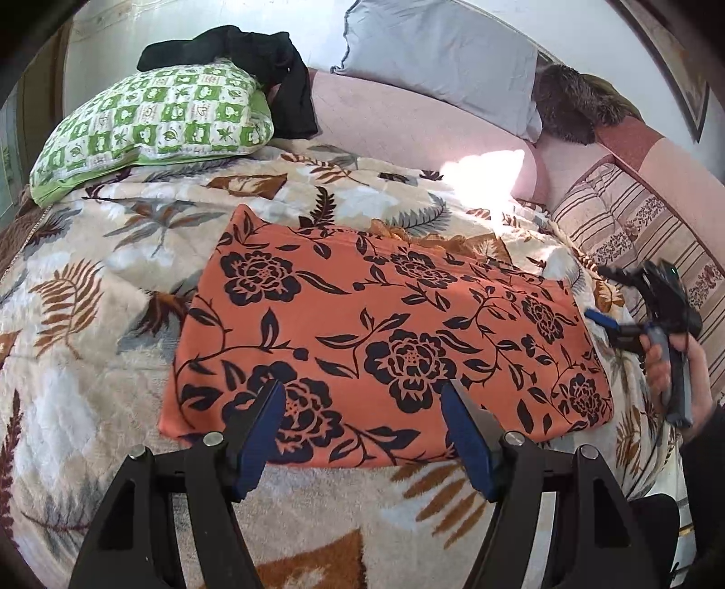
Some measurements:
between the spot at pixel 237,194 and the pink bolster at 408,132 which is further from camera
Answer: pink bolster at 408,132
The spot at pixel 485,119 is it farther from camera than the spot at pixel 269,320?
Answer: Yes.
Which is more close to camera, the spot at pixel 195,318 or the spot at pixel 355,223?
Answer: spot at pixel 195,318
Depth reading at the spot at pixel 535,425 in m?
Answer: 0.197
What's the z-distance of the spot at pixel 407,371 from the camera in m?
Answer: 0.206
